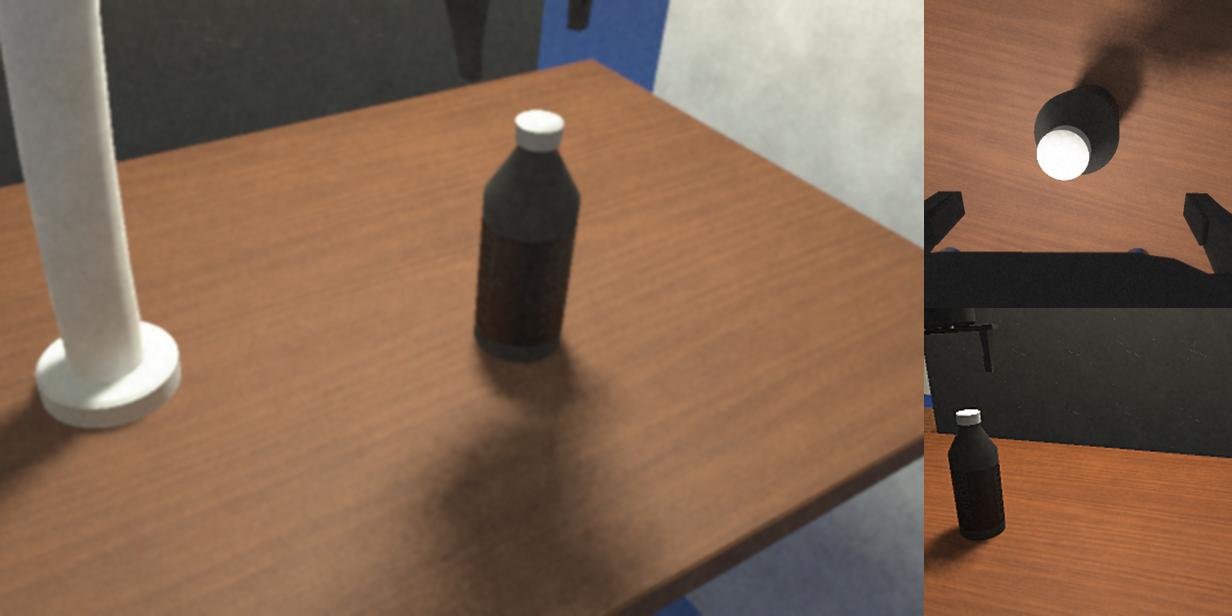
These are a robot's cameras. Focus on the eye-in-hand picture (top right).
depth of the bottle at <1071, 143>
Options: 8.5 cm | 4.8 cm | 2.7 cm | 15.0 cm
15.0 cm
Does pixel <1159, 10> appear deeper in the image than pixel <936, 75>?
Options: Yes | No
No
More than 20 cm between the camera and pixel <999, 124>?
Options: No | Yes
Yes
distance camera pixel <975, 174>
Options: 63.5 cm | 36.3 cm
36.3 cm
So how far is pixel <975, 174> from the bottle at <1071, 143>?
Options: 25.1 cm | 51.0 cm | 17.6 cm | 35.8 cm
25.1 cm
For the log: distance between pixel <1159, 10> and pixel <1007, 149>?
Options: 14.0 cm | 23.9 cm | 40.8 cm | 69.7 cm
23.9 cm
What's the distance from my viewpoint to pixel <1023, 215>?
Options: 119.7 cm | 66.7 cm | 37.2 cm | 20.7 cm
37.2 cm
